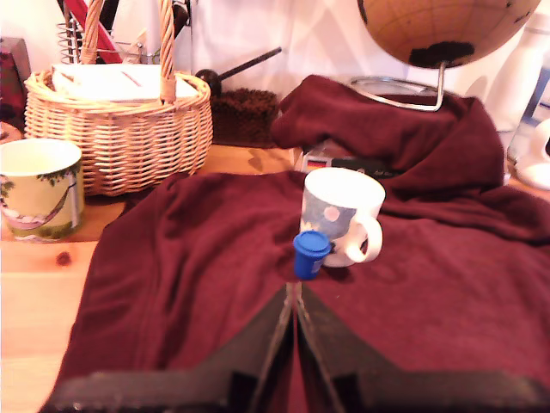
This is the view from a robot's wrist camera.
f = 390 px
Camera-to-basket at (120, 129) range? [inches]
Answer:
Looks like 16.2 inches.
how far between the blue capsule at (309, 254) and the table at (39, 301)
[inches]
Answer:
Roughly 9.3 inches.
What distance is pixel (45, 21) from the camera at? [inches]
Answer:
Around 24.5 inches.
